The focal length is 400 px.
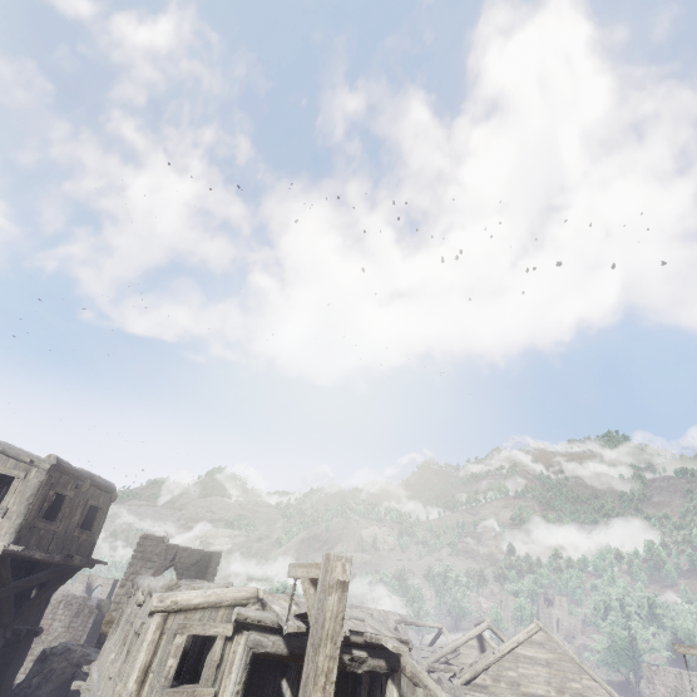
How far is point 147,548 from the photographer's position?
27.8 meters

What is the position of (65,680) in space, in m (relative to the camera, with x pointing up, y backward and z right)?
(-16.03, -19.99, -13.59)

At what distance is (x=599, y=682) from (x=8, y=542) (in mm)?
25683

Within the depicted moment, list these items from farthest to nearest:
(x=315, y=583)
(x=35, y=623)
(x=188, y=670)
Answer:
(x=35, y=623), (x=188, y=670), (x=315, y=583)

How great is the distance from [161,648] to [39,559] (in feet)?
28.8

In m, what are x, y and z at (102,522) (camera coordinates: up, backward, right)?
(-7.66, -18.09, -10.78)

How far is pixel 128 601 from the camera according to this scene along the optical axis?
51.0 feet

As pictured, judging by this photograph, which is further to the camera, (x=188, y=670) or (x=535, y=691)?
(x=535, y=691)

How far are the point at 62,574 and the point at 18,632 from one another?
3.64 m

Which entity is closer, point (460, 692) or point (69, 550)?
point (69, 550)

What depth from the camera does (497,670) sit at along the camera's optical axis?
63.9 ft

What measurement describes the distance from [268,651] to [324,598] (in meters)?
7.03

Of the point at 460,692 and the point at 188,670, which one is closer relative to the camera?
the point at 188,670

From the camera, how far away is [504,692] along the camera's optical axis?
19.0 m

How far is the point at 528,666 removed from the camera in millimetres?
19490

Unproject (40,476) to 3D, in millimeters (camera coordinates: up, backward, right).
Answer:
(-4571, -14625, -10865)

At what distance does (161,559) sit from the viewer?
27.9 metres

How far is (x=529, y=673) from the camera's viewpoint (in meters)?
19.3

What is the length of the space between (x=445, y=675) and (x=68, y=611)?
1450 inches

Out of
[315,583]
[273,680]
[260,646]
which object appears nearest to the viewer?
[315,583]

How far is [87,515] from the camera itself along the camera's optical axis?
1766cm

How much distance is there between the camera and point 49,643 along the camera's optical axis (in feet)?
125

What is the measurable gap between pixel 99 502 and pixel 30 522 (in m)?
3.42
